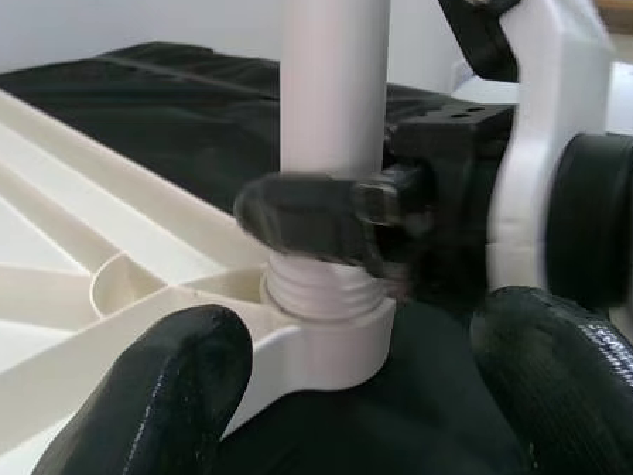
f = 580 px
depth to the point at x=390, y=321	22.2cm
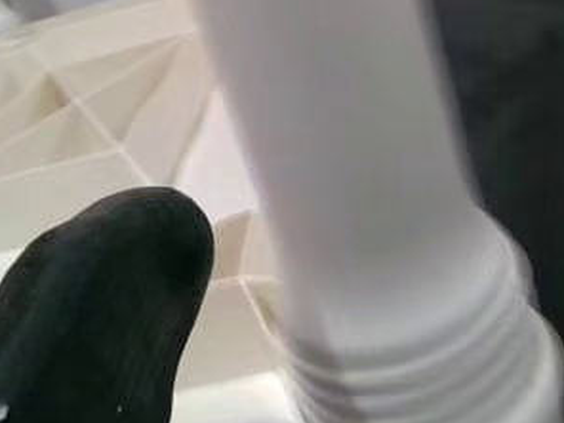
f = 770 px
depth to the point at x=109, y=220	8.9cm
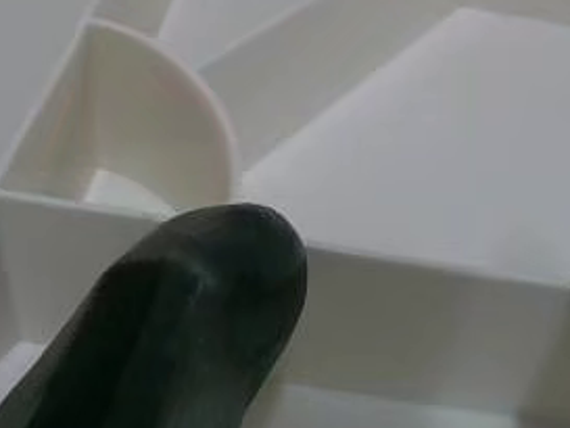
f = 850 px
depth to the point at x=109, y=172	13.5cm
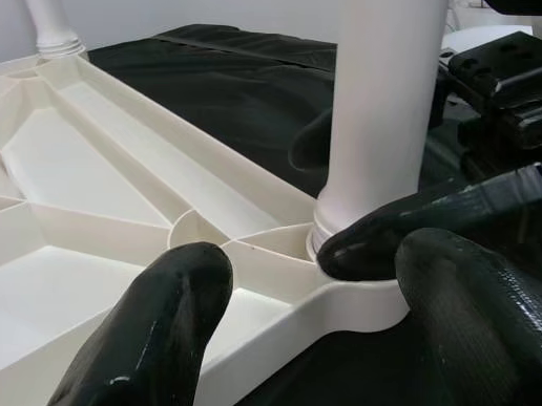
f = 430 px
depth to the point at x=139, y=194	28.1cm
